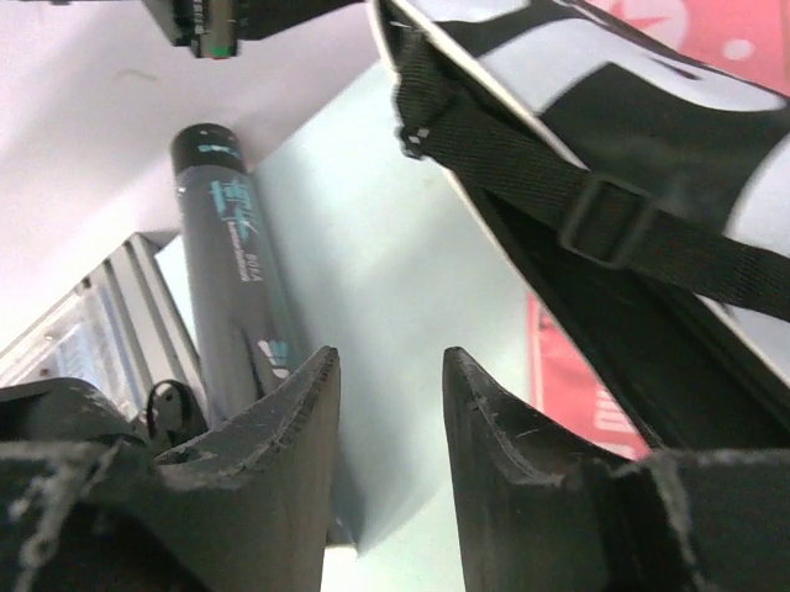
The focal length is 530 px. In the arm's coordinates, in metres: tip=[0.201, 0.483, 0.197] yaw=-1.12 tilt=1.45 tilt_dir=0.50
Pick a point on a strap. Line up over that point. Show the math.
Strap: at (611, 227)
Going straight down, the gripper lands at: (533, 488)
Error right in the image ≈ 0.065 m
Error up in the image ≈ 0.033 m
Image right, in the arm's axes = (cos(yaw), sin(yaw)) = (cos(-1.12), sin(-1.12)) = (0.436, -0.900)
Image up, in the arm's axes = (-sin(yaw), cos(yaw)) = (0.900, 0.436)
Move = error right × image right + error up × image up = 0.065 × (0.436, -0.900) + 0.033 × (0.900, 0.436) = (0.058, -0.044) m
Goal = tip + move = (0.201, 0.483) + (0.058, -0.044) = (0.259, 0.439) m
Distance to move = √(0.058² + (-0.044)²) = 0.073 m
Lined up already (within 0.02 m)? 0.073 ≥ 0.02, so no
